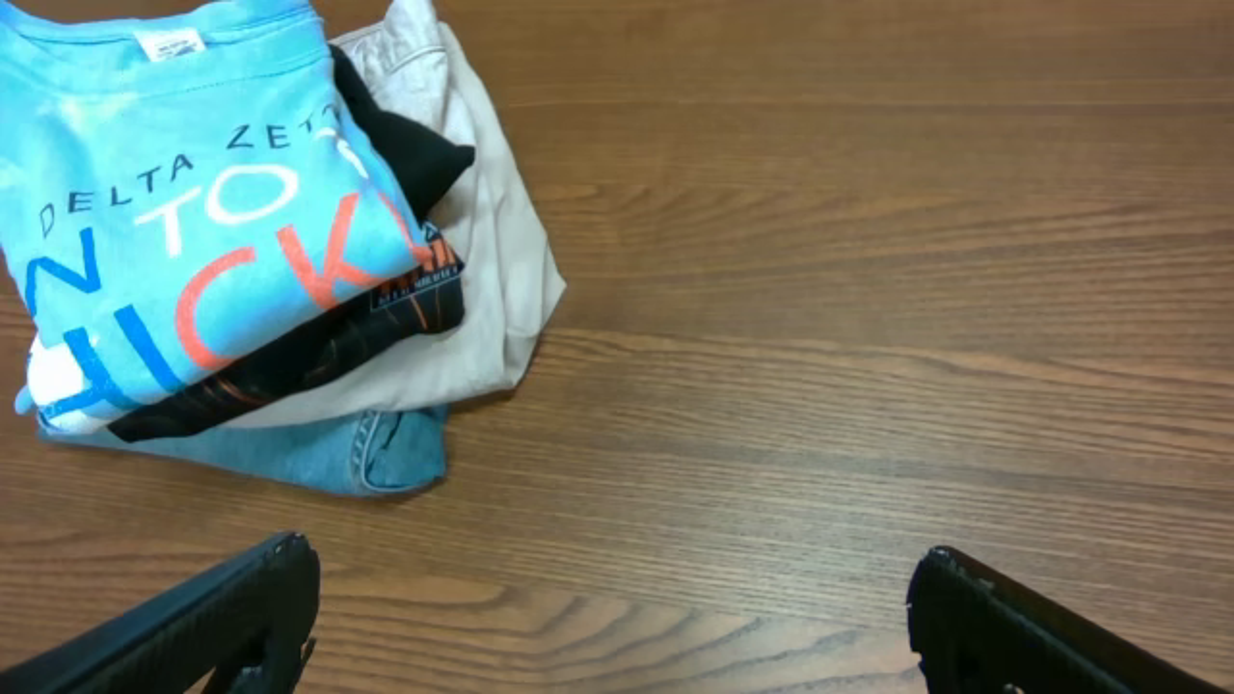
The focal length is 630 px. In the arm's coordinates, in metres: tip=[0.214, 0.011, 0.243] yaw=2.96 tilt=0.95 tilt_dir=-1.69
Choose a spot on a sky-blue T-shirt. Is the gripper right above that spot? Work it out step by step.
Sky-blue T-shirt: pixel (207, 218)
Spot straight below the gripper: (655, 650)
Gap right in the picture ≈ -0.178 m
Gap up in the picture ≈ 0.152 m
Picture right, in the arm's axes = (cos(yaw), sin(yaw)) = (cos(2.96), sin(2.96)) = (-0.984, 0.181)
Picture up, in the arm's axes = (-sin(yaw), cos(yaw)) = (-0.181, -0.984)
Move = gap right × picture right + gap up × picture up = -0.178 × (-0.984, 0.181) + 0.152 × (-0.181, -0.984) = (0.148, -0.182) m
Goal = tip + move = (0.214, 0.011) + (0.148, -0.182) = (0.362, -0.171) m
Length of the move = √(0.148² + (-0.182)²) = 0.235 m
Lined up (within 0.02 m)? 0.235 ≥ 0.02, so no
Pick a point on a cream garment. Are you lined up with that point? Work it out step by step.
Cream garment: pixel (438, 369)
Spot straight below the gripper: (655, 650)
Gap right in the picture ≈ -0.120 m
Gap up in the picture ≈ 0.142 m
Picture right, in the arm's axes = (cos(yaw), sin(yaw)) = (cos(2.96), sin(2.96)) = (-0.984, 0.181)
Picture up, in the arm's axes = (-sin(yaw), cos(yaw)) = (-0.181, -0.984)
Move = gap right × picture right + gap up × picture up = -0.120 × (-0.984, 0.181) + 0.142 × (-0.181, -0.984) = (0.092, -0.161) m
Goal = tip + move = (0.214, 0.011) + (0.092, -0.161) = (0.306, -0.150) m
Length of the move = √(0.092² + (-0.161)²) = 0.185 m
Lined up (within 0.02 m)? 0.185 ≥ 0.02, so no
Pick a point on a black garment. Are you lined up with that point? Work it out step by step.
Black garment: pixel (413, 307)
Spot straight below the gripper: (655, 650)
Gap right in the picture ≈ -0.123 m
Gap up in the picture ≈ 0.159 m
Picture right, in the arm's axes = (cos(yaw), sin(yaw)) = (cos(2.96), sin(2.96)) = (-0.984, 0.181)
Picture up, in the arm's axes = (-sin(yaw), cos(yaw)) = (-0.181, -0.984)
Move = gap right × picture right + gap up × picture up = -0.123 × (-0.984, 0.181) + 0.159 × (-0.181, -0.984) = (0.092, -0.179) m
Goal = tip + move = (0.214, 0.011) + (0.092, -0.179) = (0.306, -0.168) m
Length of the move = √(0.092² + (-0.179)²) = 0.201 m
Lined up (within 0.02 m)? 0.201 ≥ 0.02, so no
